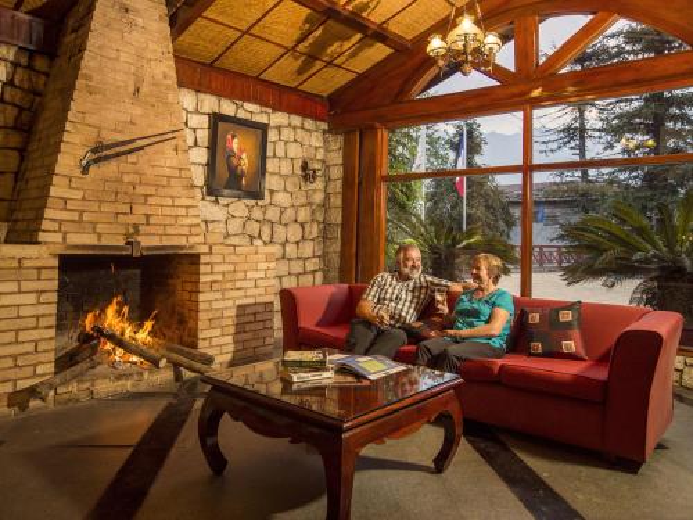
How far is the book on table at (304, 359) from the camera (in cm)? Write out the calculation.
Opposite edges: (282, 359), (327, 359)
Real size ≈ 21.1 cm
Apparent size = 327 - 282 = 45 px
Focal length ≈ 500 px
Distance from the camera = focal length × real size / apparent size = 500 × 21.1 / 45 = 234.4 cm
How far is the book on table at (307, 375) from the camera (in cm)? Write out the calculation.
Opposite edges: (280, 375), (334, 375)
Real size ≈ 24.7 cm
Apparent size = 334 - 280 = 54 px
Distance from the camera = focal length × real size / apparent size = 500 × 24.7 / 54 = 228.7 cm
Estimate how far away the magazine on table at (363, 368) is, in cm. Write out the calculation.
Opposite edges: (328, 364), (407, 368)
Real size ≈ 38.7 cm
Apparent size = √((407 - 328)² + (368 - 364)²) = 79 px
Distance from the camera = focal length × real size / apparent size = 500 × 38.7 / 79 = 244.9 cm
